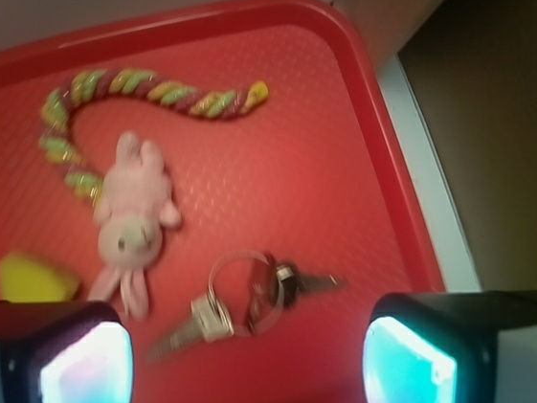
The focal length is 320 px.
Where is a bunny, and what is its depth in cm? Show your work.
Position in the image: (131, 220)
Edge pixels: (94, 210), (161, 235)
Size in the image = √((161 − 94)² + (235 − 210)²) = 72 px
Actual size ≈ 5.5 cm
Depth = focal length × actual size / size in the image = 320 × 5.5 / 72 = 24.4 cm
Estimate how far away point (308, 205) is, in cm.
26.6
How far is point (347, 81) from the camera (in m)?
0.281
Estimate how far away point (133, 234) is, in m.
0.229
